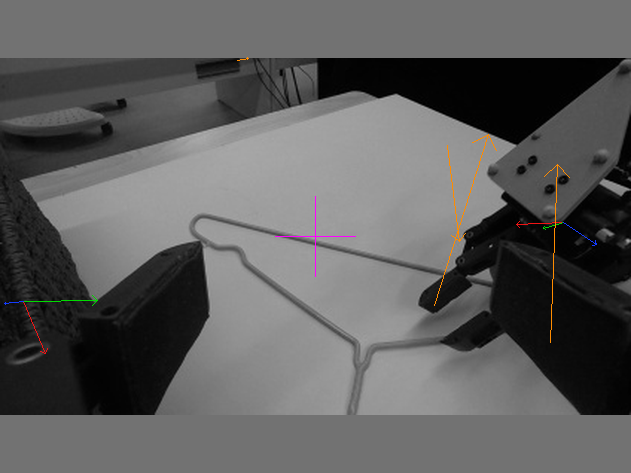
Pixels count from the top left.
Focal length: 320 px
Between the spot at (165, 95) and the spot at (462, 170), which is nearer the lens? The spot at (462, 170).
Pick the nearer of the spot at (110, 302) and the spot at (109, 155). The spot at (110, 302).
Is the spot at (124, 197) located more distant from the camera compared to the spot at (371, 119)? Nope.
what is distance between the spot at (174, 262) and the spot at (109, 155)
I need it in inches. Roughly 66.9 inches.
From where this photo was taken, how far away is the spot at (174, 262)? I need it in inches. Roughly 3.2 inches.
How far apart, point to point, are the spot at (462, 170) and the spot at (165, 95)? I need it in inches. Roughly 81.2 inches.
